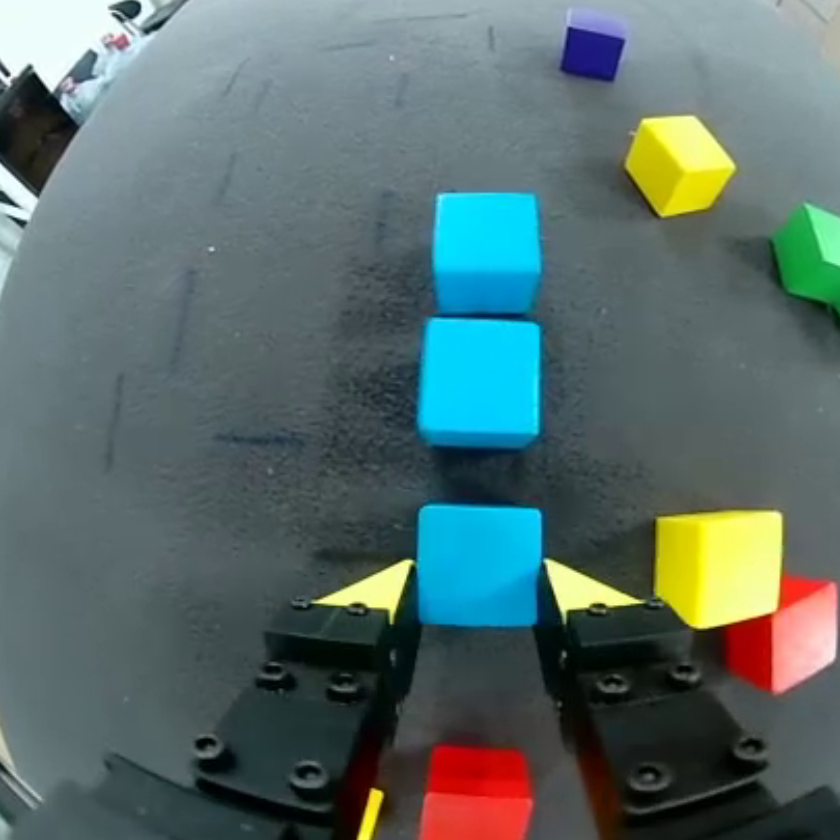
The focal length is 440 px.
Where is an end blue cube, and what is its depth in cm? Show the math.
Position in the image: (478, 558)
Opposite edges: (417, 566), (540, 566)
Span in the image = 540 - 417 = 123 px
Actual span ≈ 3.0 cm
Depth = focal length · actual span / span in the image = 440 · 3.0 / 123 = 10.7 cm
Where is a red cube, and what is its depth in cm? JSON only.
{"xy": [782, 633], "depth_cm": 9.4}
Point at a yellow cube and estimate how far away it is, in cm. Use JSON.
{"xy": [720, 563], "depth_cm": 10.0}
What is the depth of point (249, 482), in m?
0.134
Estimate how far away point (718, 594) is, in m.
0.098
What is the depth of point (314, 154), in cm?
16.7
